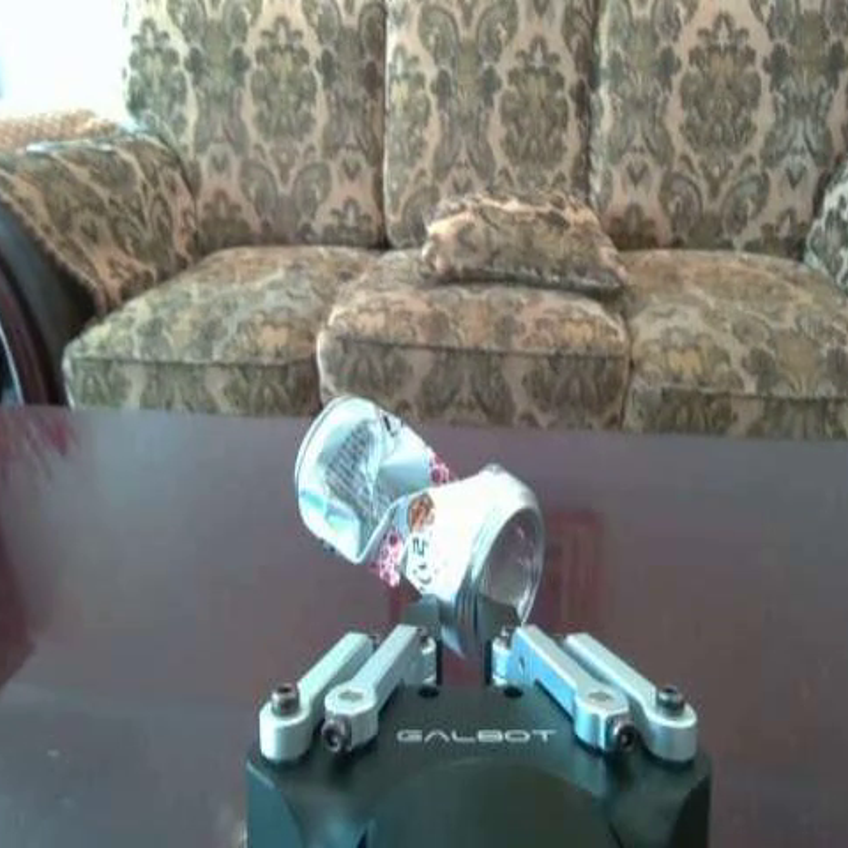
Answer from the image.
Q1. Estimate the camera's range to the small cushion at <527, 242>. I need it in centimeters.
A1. 114.6 centimeters or so.

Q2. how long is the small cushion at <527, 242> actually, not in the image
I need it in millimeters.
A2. close to 379 millimeters

